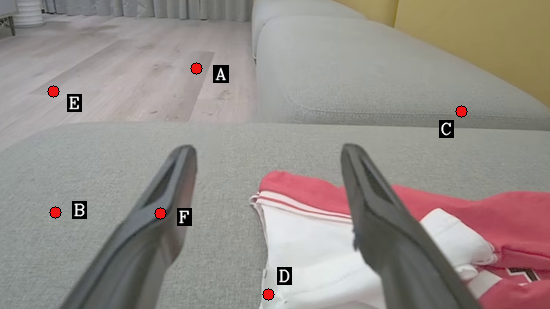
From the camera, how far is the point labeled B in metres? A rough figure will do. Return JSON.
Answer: {"result_m": 0.29}
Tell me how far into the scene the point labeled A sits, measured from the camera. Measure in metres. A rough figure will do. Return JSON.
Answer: {"result_m": 1.97}
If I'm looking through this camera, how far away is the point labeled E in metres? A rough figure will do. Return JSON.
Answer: {"result_m": 1.54}
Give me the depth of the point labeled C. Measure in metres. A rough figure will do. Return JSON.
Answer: {"result_m": 0.65}
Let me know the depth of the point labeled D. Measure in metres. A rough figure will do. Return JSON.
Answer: {"result_m": 0.21}
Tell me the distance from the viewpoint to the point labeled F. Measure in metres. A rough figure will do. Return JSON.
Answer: {"result_m": 0.08}
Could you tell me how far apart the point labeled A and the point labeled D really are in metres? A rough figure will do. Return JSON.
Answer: {"result_m": 1.89}
